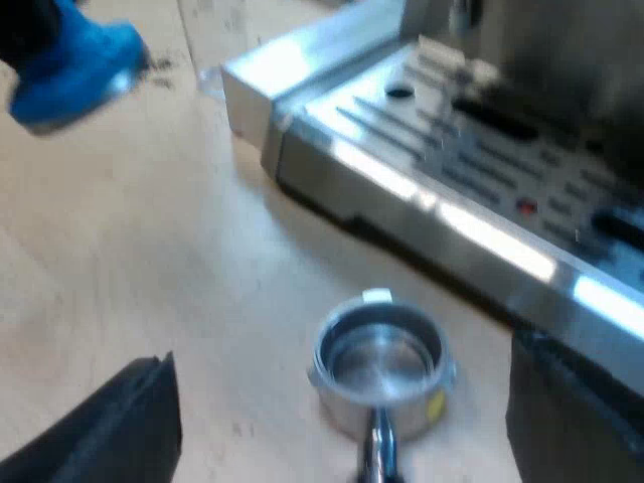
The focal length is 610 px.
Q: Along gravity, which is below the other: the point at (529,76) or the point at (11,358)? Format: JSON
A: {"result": "point at (11,358)"}
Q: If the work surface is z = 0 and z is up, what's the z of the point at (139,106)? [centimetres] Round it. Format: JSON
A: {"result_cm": 0}
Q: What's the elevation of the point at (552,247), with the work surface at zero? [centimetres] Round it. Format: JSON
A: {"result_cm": 5}
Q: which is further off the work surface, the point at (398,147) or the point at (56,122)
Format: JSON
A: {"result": "point at (56,122)"}
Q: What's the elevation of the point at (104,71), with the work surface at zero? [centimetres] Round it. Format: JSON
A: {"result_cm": 16}
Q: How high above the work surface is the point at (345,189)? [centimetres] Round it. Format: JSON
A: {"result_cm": 4}
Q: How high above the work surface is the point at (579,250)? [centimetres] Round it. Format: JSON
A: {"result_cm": 5}
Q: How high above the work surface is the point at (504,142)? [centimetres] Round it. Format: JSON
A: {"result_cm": 5}
